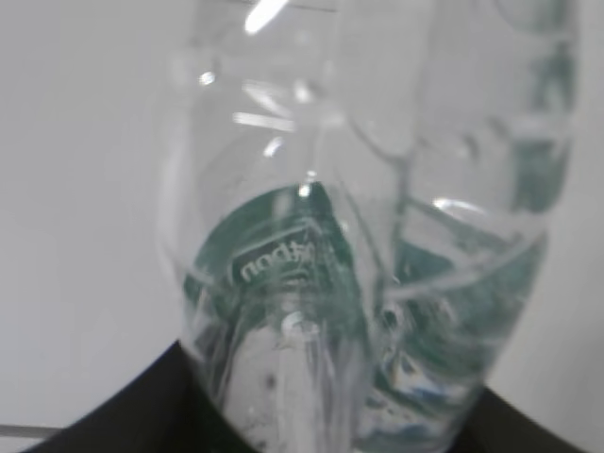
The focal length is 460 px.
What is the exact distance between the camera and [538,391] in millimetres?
223

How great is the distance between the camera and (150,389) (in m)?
0.081

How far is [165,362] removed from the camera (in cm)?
9.0

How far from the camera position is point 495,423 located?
7.3 centimetres

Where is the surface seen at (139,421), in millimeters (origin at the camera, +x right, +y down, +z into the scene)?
(-25, 32, 71)

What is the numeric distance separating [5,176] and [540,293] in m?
0.278

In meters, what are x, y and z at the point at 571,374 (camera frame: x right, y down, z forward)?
(0.116, 0.070, 0.203)

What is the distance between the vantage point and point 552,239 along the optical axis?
0.227 m

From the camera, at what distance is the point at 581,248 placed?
0.207m

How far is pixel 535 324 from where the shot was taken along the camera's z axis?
23.1 cm

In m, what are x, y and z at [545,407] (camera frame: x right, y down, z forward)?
(0.112, 0.090, 0.216)

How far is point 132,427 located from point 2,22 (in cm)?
26.2

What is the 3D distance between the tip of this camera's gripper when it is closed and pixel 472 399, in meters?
0.048

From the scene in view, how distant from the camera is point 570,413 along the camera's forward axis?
200mm

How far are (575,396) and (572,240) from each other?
6.8 centimetres

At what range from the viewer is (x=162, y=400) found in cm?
7.8

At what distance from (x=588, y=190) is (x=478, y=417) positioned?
0.170 metres

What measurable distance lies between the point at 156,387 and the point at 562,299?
196 millimetres

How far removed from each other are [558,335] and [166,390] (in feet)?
0.640
